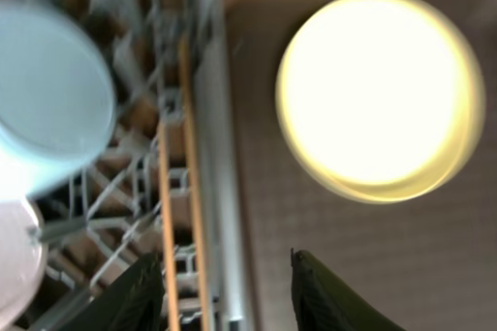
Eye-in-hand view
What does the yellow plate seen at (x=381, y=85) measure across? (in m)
Approximately 0.191 m.
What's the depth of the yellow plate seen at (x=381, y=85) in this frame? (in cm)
I'd estimate 29.4 cm.
